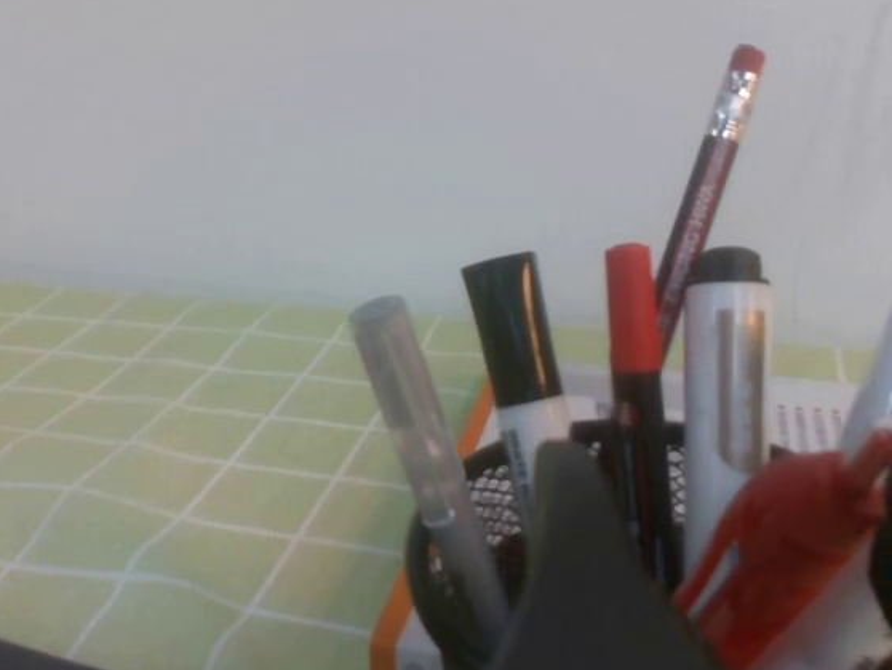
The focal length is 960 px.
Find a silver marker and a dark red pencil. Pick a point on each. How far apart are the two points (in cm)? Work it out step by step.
Silver marker: pixel (726, 374), depth ≈ 19.2 cm
Dark red pencil: pixel (710, 165), depth ≈ 20.4 cm
Difference in the image plane ≈ 4.4 cm
Depth difference = 20.4 - 19.2 = 1.2 cm
Straight-line distance = √(difference in the image plane² + depth difference²) = √(4.4² + 1.2²) = 4.6 cm
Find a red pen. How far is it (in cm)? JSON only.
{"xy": [633, 358], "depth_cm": 19.8}
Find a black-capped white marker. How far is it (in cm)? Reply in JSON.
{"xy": [517, 342], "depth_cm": 20.2}
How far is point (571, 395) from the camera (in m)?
0.414
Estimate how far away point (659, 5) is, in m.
0.429
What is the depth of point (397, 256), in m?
0.529
